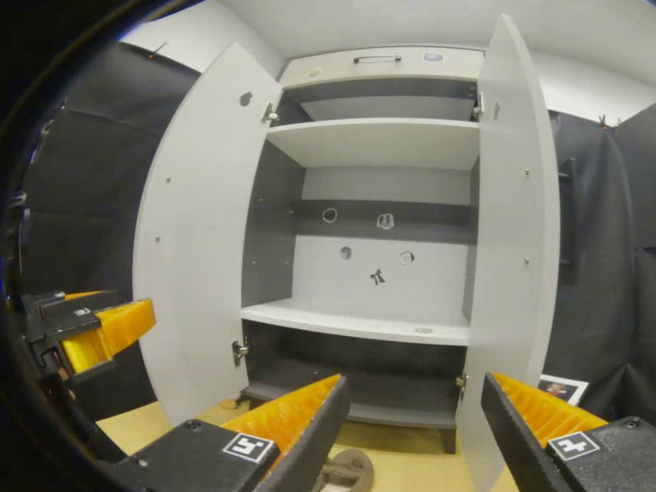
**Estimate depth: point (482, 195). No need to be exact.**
approximately 39 cm

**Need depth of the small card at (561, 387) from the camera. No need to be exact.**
approximately 44 cm

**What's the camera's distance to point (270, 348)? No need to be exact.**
approximately 67 cm

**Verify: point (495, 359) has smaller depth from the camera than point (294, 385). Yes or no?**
yes

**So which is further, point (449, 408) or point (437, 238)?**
point (437, 238)

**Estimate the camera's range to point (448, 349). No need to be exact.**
approximately 63 cm

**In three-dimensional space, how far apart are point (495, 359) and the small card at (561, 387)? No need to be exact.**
approximately 55 cm

